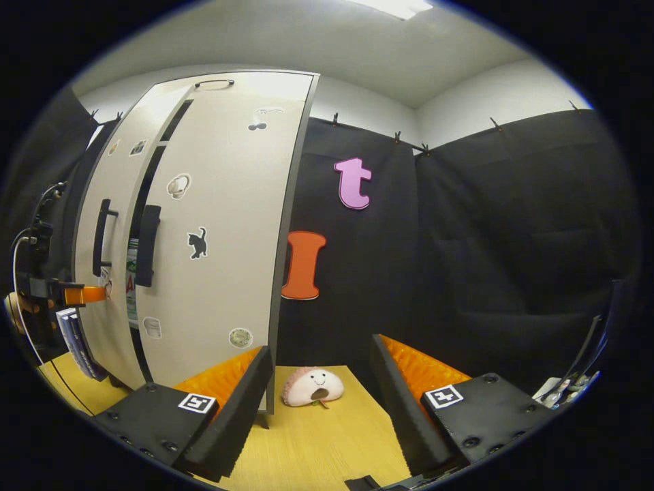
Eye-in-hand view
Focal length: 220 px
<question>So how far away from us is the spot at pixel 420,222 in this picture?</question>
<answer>1.035 meters</answer>
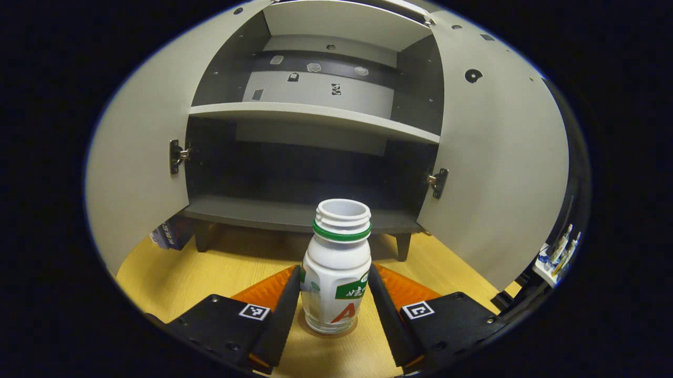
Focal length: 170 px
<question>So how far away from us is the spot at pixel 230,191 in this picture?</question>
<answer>0.293 meters</answer>
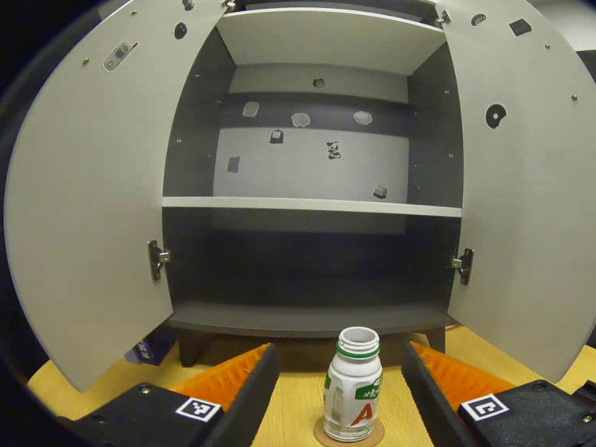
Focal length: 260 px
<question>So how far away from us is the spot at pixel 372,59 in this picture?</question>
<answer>0.492 meters</answer>
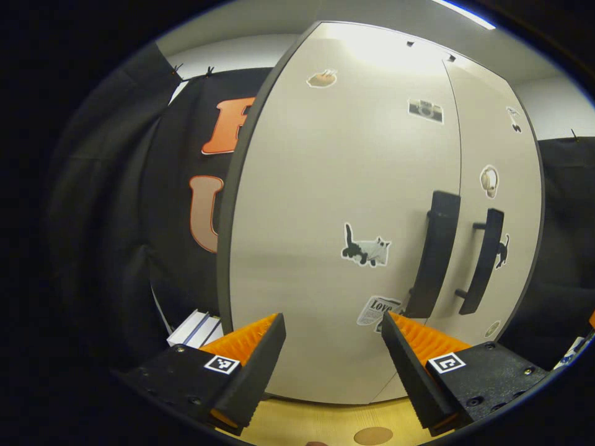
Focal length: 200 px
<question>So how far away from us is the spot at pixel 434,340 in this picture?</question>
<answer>0.075 meters</answer>
